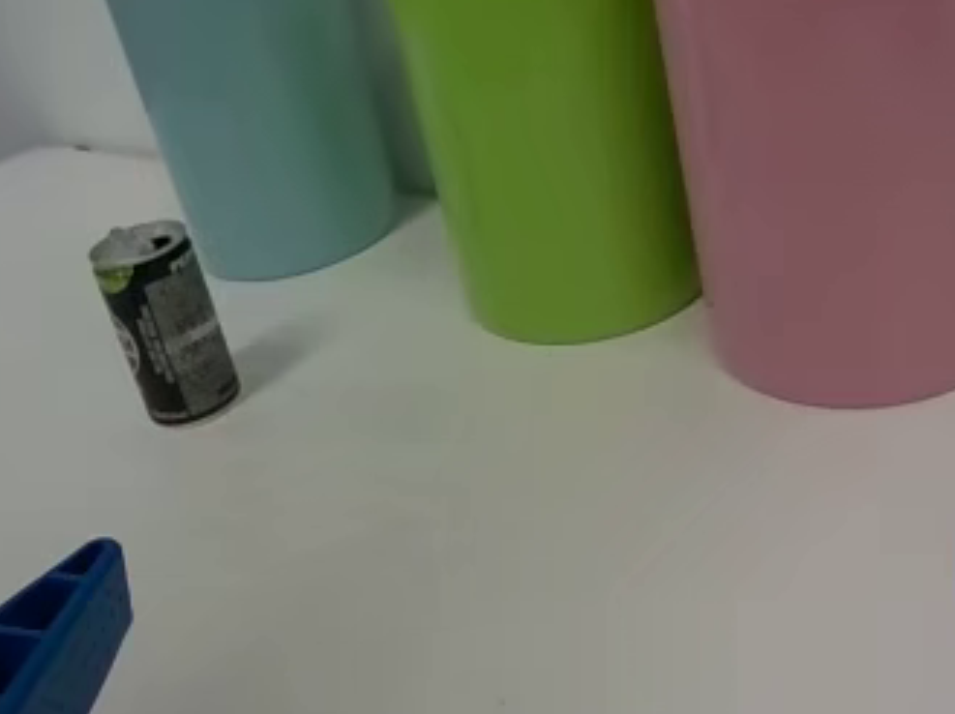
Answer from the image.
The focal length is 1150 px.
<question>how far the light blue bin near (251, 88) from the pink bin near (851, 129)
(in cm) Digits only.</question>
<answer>39.5</answer>
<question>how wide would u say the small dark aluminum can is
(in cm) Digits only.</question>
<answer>5.1</answer>
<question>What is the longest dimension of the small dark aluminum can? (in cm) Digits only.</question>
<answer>10.9</answer>
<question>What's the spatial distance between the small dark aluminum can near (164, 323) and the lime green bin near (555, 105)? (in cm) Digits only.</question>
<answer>23.2</answer>
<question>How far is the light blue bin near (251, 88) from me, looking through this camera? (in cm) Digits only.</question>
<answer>69.6</answer>
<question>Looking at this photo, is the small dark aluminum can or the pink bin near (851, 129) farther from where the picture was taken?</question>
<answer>small dark aluminum can</answer>
